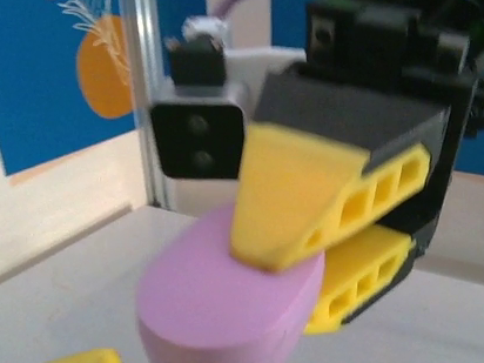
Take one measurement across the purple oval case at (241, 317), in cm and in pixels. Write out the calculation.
Physical size: about 4.0 cm
Opposite edges: (148, 269), (294, 345)
Apparent size = sqrt((294 - 148)^2 + (345 - 269)^2) = 165 px
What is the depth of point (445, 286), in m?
0.609
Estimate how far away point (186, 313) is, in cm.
10.1
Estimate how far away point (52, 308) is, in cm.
55.7
